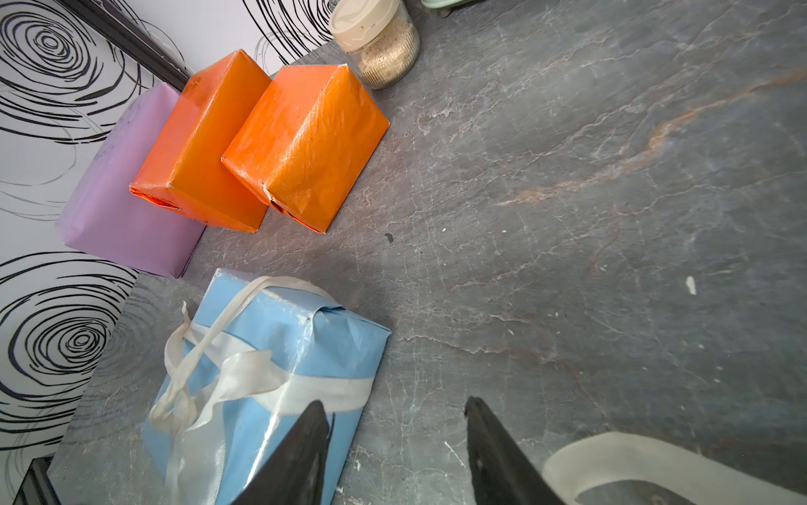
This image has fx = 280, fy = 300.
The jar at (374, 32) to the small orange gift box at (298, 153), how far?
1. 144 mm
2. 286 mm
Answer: 1
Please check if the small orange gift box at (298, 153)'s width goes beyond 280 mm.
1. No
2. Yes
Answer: 1
